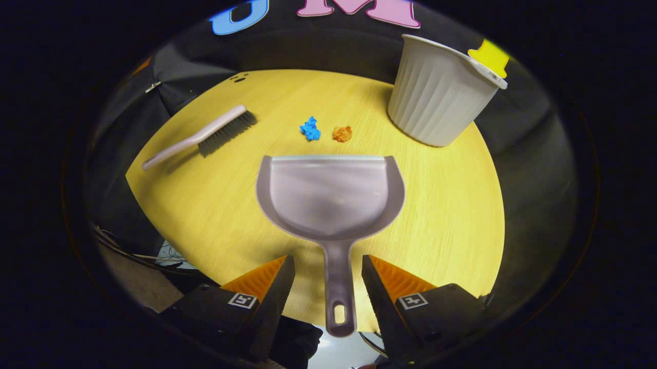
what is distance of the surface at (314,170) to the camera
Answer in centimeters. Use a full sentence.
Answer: The estimated depth of the surface at (314,170) from the camera is 24.6 cm.
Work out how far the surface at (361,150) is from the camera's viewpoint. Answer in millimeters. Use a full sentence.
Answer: The surface at (361,150) sits 283 mm from the camera.
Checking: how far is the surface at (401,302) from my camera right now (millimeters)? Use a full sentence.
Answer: The camera is separated from the surface at (401,302) by 62 mm.
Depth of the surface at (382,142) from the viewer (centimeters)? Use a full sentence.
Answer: Measured from the camera, the surface at (382,142) is 29.6 cm away.
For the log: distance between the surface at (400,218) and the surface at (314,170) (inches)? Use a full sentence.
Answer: The vector from the surface at (400,218) to the surface at (314,170) has a length of 6.0 in.
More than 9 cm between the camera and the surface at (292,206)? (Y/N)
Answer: Y
